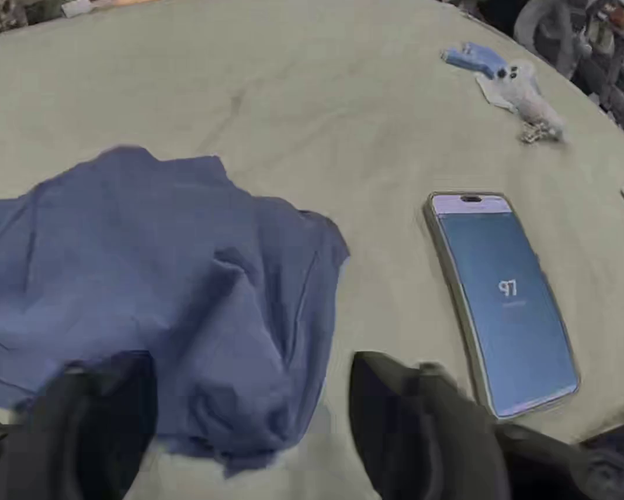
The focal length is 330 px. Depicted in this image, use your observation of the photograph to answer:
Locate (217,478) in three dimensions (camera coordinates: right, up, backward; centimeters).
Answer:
(-3.7, -10.3, -12.3)

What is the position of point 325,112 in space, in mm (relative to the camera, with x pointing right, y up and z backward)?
(15, 128, -295)

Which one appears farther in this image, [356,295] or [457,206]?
[457,206]

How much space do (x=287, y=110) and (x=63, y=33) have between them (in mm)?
733

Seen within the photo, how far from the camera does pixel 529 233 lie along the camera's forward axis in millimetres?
223

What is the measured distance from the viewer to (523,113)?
339 millimetres

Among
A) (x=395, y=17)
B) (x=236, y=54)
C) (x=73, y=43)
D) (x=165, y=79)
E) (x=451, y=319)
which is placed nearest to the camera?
(x=451, y=319)

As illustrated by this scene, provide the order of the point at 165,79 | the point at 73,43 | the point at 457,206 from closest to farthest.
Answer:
1. the point at 457,206
2. the point at 165,79
3. the point at 73,43

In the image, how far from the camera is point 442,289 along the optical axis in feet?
0.628

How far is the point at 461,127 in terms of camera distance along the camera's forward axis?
30.5 cm

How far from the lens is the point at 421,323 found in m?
0.178

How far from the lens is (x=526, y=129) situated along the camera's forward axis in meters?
0.319

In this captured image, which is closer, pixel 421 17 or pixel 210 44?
pixel 210 44

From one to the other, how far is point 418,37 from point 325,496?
24.81 inches

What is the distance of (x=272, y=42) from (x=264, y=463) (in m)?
0.491

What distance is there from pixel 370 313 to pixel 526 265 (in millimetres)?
116

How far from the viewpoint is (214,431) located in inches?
4.88

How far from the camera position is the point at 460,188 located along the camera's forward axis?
24.7 centimetres

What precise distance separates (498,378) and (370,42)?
0.477m

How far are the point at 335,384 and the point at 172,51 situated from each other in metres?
0.471

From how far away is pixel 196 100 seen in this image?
11.72 inches

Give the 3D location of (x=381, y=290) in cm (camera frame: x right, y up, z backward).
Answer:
(4.0, -2.3, -18.8)

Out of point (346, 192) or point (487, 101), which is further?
point (487, 101)
